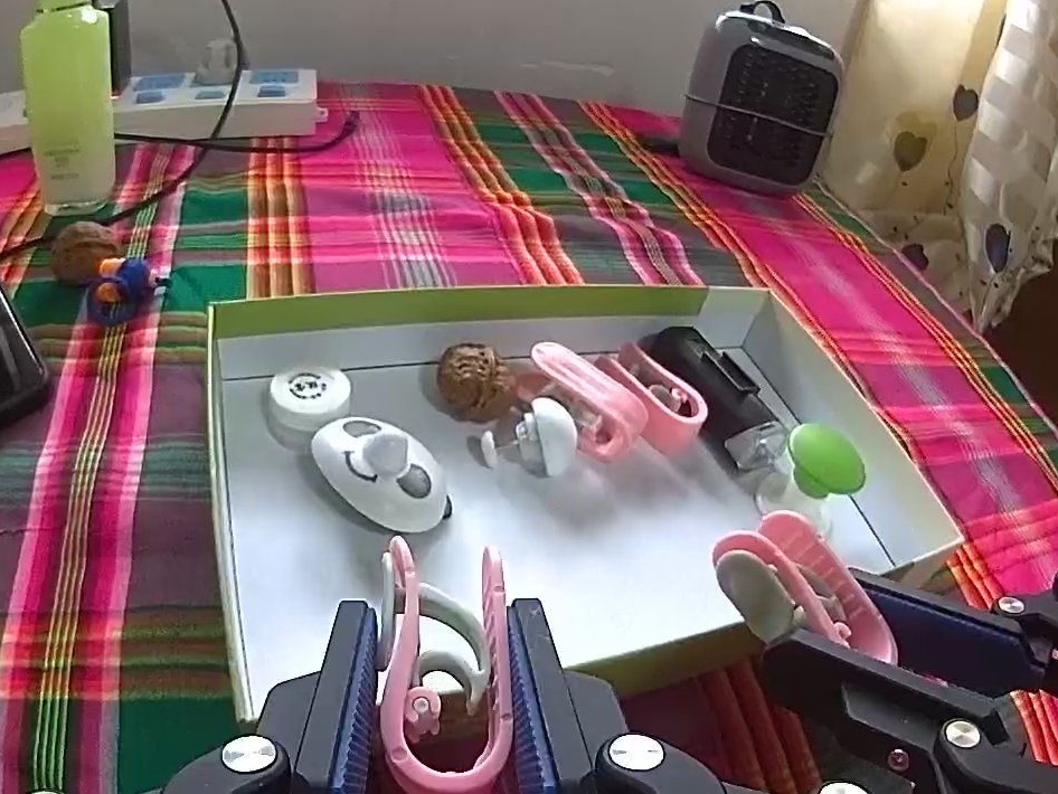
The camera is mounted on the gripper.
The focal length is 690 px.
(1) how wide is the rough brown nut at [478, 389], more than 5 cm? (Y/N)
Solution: N
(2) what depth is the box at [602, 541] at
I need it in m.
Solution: 0.217 m
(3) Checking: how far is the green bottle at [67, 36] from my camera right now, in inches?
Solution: 10.0 in
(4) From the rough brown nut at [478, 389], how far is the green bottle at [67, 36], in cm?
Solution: 26.2 cm
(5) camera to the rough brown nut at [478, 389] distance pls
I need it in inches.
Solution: 9.1 in
